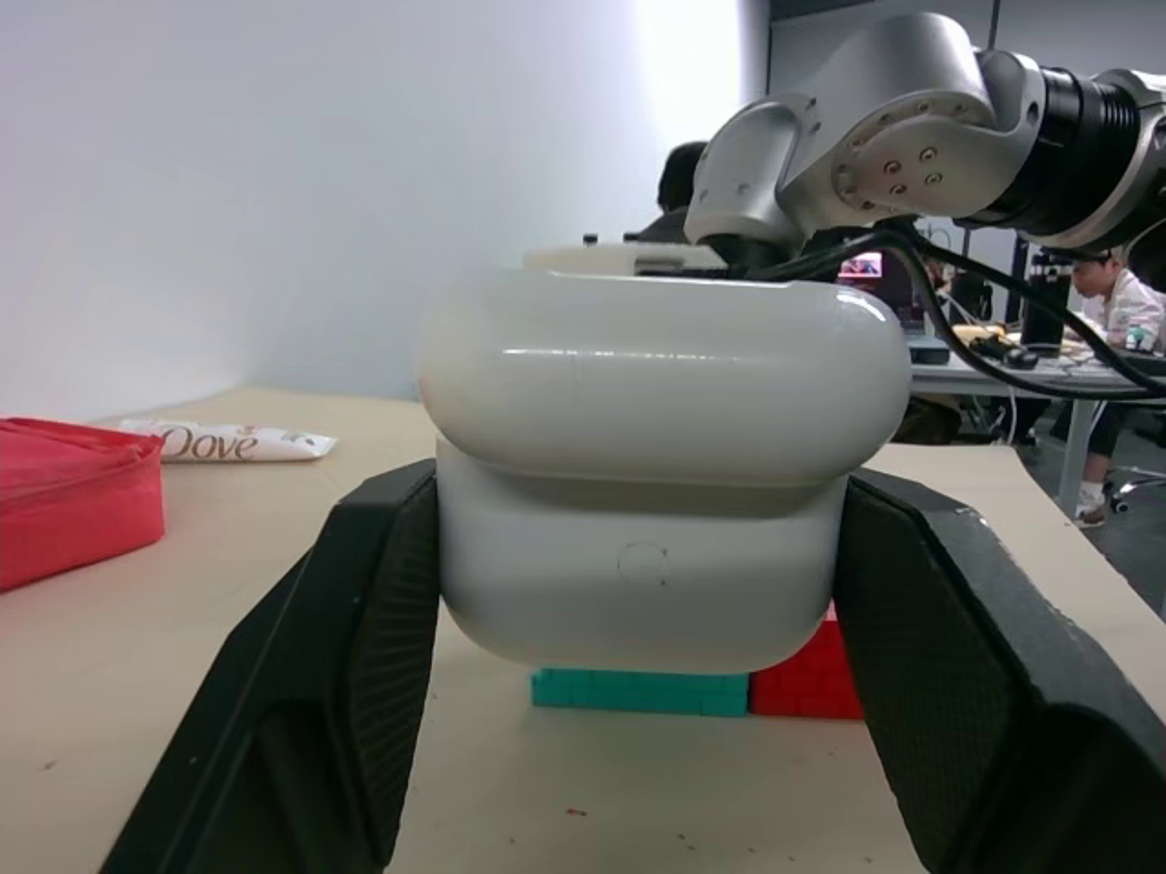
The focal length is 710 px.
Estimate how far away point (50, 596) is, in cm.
33.5
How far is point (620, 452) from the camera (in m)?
0.08
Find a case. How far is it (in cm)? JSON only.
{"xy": [656, 474], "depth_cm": 7.8}
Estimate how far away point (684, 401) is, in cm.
7.3
